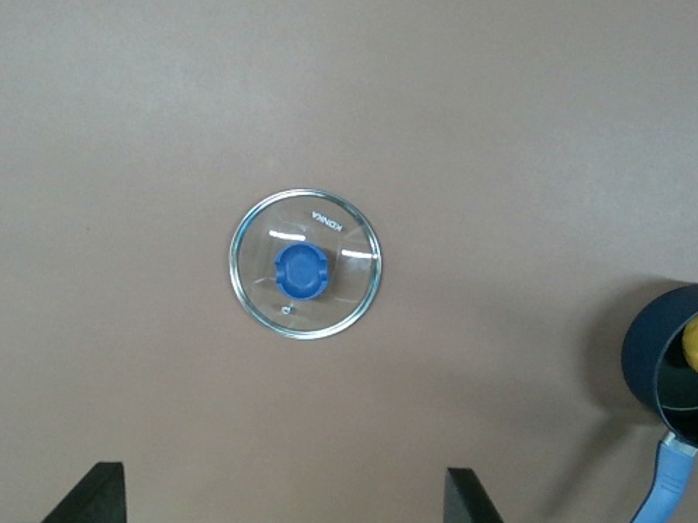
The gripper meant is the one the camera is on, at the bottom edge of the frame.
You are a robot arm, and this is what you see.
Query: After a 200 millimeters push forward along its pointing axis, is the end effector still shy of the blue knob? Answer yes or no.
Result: Yes
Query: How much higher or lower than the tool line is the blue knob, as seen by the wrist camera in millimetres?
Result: 55 millimeters up
